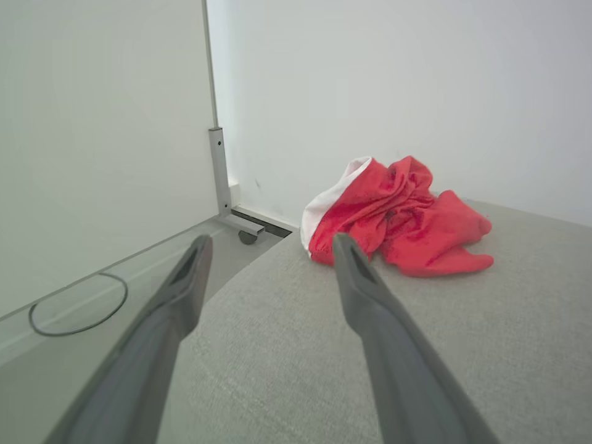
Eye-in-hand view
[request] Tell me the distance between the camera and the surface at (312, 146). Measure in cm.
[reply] about 87.7 centimeters
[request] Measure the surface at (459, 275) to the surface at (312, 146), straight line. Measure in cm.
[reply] about 62.2 centimeters
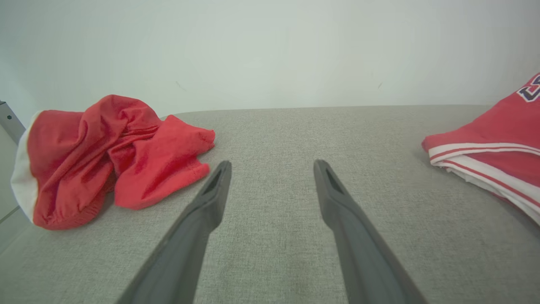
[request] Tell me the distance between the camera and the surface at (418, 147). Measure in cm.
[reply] about 28.5 centimeters
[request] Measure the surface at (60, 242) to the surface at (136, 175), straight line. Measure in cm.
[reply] about 10.5 centimeters
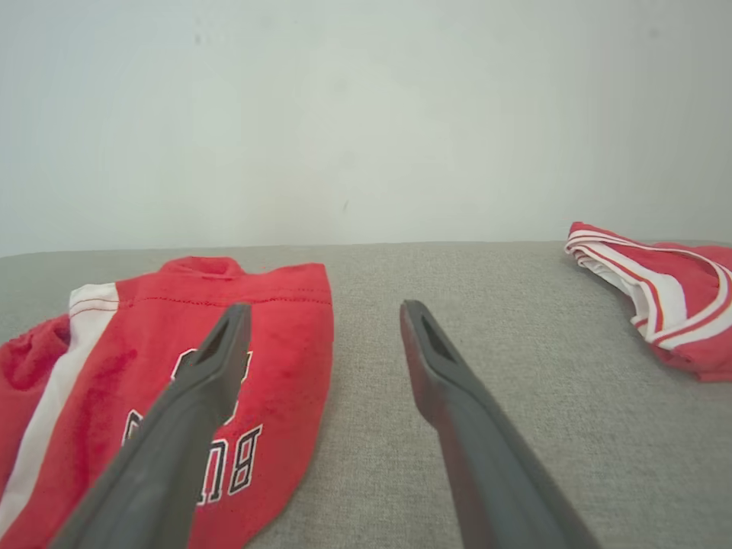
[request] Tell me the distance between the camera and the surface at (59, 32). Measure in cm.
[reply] about 53.0 centimeters
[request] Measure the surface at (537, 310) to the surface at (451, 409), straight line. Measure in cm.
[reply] about 24.2 centimeters
